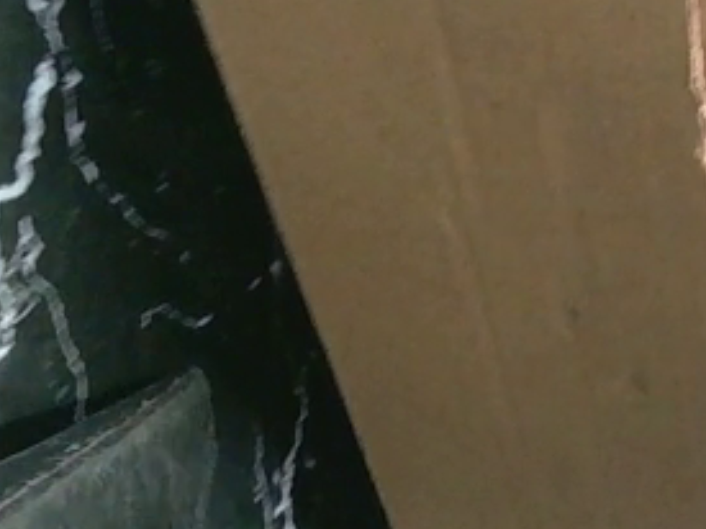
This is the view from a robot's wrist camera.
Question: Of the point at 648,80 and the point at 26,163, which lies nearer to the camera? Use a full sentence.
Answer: Of the point at 26,163 and the point at 648,80, the one nearer the lens is the point at 648,80.

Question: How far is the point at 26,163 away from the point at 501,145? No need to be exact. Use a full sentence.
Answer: The Euclidean distance from the point at 26,163 to the point at 501,145 measures 6 centimetres.

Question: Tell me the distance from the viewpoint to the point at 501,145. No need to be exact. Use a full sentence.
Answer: The z-distance from the camera to the point at 501,145 is 10 centimetres.

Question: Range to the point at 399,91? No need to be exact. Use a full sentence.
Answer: In this image, the depth of the point at 399,91 is roughly 10 centimetres.

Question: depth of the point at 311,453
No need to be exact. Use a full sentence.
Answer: The range from the camera to the point at 311,453 is 18 centimetres.

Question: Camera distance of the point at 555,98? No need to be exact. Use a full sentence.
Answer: The z-distance from the camera to the point at 555,98 is 9 centimetres.

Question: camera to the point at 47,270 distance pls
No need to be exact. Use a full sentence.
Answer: In this image, the depth of the point at 47,270 is roughly 14 centimetres.

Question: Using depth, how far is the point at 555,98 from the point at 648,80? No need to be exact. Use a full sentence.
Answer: Going straight from the point at 555,98 to the point at 648,80 covers 1 centimetre.

